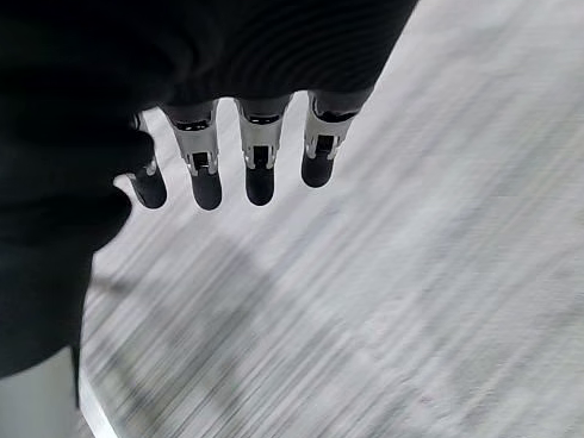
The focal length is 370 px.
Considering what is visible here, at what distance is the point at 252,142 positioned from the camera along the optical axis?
0.13 meters

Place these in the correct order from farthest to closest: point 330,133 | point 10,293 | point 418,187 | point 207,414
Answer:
point 418,187
point 207,414
point 330,133
point 10,293

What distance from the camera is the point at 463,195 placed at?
0.65 metres

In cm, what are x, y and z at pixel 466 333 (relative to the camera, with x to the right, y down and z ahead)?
(26.6, 17.8, 60.8)

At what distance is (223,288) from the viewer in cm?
62.0

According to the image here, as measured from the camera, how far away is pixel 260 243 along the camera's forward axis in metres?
0.63

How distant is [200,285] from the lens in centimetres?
62.0

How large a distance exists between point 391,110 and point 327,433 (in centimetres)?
55.4

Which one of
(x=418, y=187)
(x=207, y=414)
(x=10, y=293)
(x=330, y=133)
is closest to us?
(x=10, y=293)

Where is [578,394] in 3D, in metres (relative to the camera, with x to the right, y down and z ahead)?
(0.389, 0.241, 0.550)

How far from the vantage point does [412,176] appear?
67.8cm

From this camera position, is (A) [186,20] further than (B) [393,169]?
No

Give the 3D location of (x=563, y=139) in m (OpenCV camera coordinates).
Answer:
(0.404, -0.118, 0.621)

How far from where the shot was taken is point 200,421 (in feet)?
1.77

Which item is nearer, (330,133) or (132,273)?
(330,133)

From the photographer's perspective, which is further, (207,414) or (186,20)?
(207,414)

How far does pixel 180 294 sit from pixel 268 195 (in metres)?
0.48

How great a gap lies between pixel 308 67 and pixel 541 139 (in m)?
0.68

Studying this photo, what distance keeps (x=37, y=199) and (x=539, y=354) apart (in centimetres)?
68.0

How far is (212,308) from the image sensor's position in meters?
0.61

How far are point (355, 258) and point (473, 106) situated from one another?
31.8 cm

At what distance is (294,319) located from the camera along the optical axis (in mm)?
603

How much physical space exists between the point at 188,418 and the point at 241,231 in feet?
0.98
